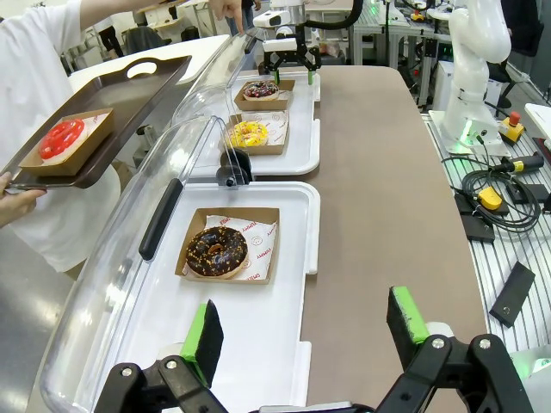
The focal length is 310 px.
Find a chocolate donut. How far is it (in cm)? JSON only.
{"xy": [217, 251], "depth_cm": 45.1}
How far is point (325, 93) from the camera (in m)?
0.81
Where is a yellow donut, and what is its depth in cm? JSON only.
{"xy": [250, 133], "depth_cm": 65.0}
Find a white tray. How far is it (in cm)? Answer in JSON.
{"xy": [263, 370], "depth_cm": 35.2}
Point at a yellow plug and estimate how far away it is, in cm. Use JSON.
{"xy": [488, 197], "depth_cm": 63.3}
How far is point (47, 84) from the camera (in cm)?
48.6
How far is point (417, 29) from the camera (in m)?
1.82
